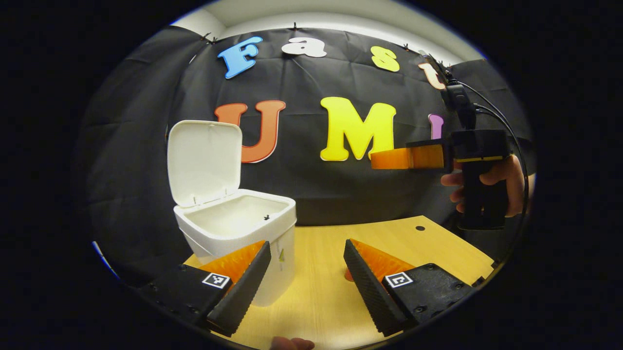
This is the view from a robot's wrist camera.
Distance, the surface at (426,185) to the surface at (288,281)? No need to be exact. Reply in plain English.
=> As the crow flies, the surface at (426,185) to the surface at (288,281) is 788 millimeters.
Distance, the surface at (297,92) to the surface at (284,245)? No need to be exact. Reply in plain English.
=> As the crow flies, the surface at (297,92) to the surface at (284,245) is 635 millimeters.
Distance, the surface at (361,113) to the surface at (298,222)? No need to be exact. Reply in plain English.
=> As the crow flies, the surface at (361,113) to the surface at (298,222) is 610 millimeters.
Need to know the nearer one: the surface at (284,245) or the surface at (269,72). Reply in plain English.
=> Of the two, the surface at (284,245) and the surface at (269,72), the one nearest the camera is the surface at (284,245).
